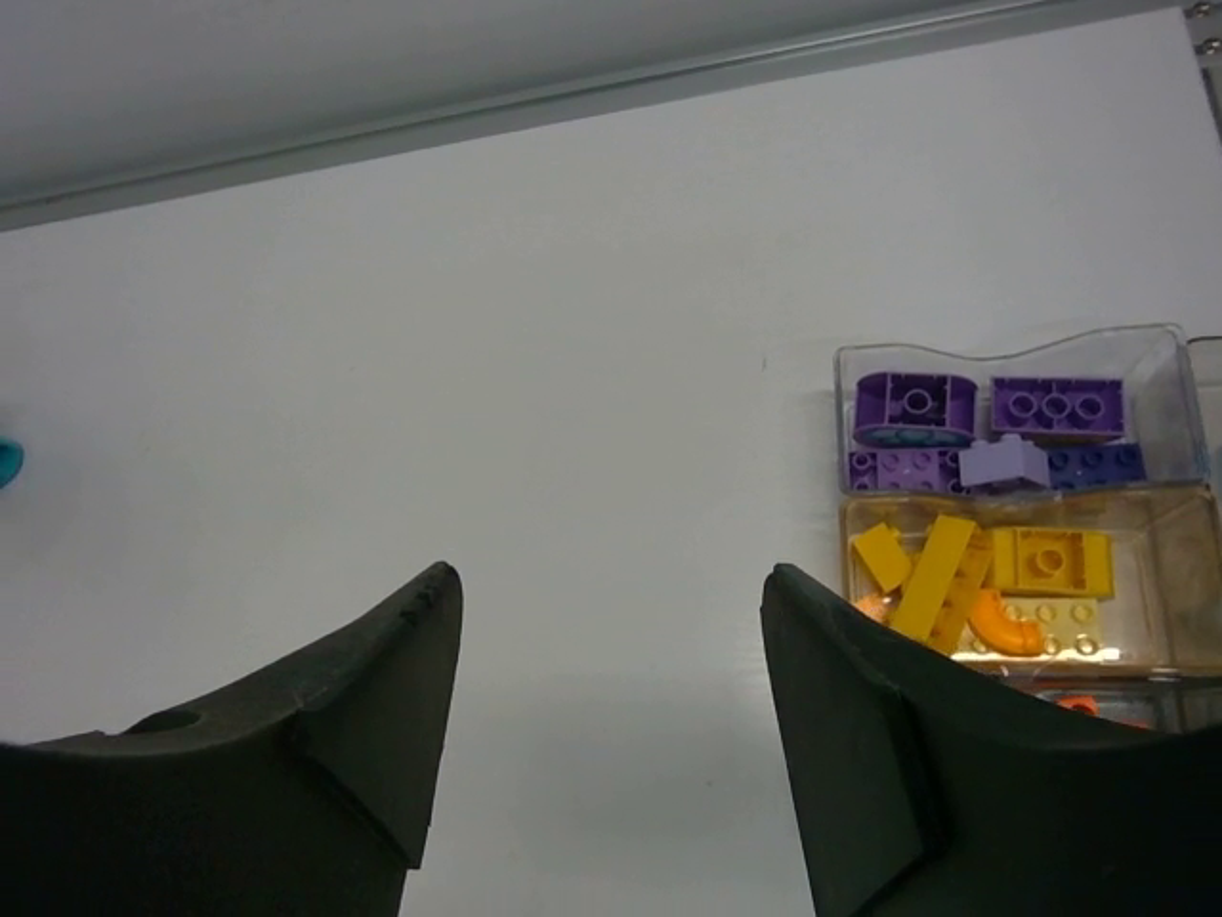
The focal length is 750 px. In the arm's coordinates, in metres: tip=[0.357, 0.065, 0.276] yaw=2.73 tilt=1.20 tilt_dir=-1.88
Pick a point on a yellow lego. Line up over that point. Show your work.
Yellow lego: pixel (1037, 562)
Where the gripper would land: (751, 675)
Error right in the image ≈ 0.148 m
Error up in the image ≈ 0.047 m
Image right, in the arm's axes = (cos(yaw), sin(yaw)) = (cos(2.73), sin(2.73)) = (-0.916, 0.400)
Image up, in the arm's axes = (-sin(yaw), cos(yaw)) = (-0.400, -0.916)
Move = error right · image right + error up · image up = 0.148 · (-0.916, 0.400) + 0.047 · (-0.400, -0.916) = (-0.154, 0.016) m
New position = tip + move = (0.357, 0.065) + (-0.154, 0.016) = (0.203, 0.081) m
Distance to move = √((-0.154)² + 0.016²) = 0.155 m
Lined up before the move (within 0.02 m)? 0.155 ≥ 0.02, so no
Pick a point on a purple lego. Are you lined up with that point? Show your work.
Purple lego: pixel (905, 409)
Where the gripper would land: (751, 675)
Error right in the image ≈ 0.094 m
Error up in the image ≈ 0.129 m
Image right, in the arm's axes = (cos(yaw), sin(yaw)) = (cos(2.73), sin(2.73)) = (-0.916, 0.400)
Image up, in the arm's axes = (-sin(yaw), cos(yaw)) = (-0.400, -0.916)
Move = error right · image right + error up · image up = 0.094 · (-0.916, 0.400) + 0.129 · (-0.400, -0.916) = (-0.138, -0.081) m
New position = tip + move = (0.357, 0.065) + (-0.138, -0.081) = (0.219, -0.016) m
Distance to move = √((-0.138)² + (-0.081)²) = 0.160 m
Lined up (within 0.02 m)? 0.160 ≥ 0.02, so no
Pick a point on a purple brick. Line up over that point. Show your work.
Purple brick: pixel (1075, 467)
Where the gripper would land: (751, 675)
Error right in the image ≈ 0.176 m
Error up in the image ≈ 0.097 m
Image right, in the arm's axes = (cos(yaw), sin(yaw)) = (cos(2.73), sin(2.73)) = (-0.916, 0.400)
Image up, in the arm's axes = (-sin(yaw), cos(yaw)) = (-0.400, -0.916)
Move = error right · image right + error up · image up = 0.176 · (-0.916, 0.400) + 0.097 · (-0.400, -0.916) = (-0.200, -0.018) m
New position = tip + move = (0.357, 0.065) + (-0.200, -0.018) = (0.157, 0.047) m
Distance to move = √((-0.200)² + (-0.018)²) = 0.201 m
Lined up before the move (within 0.02 m)? 0.201 ≥ 0.02, so no
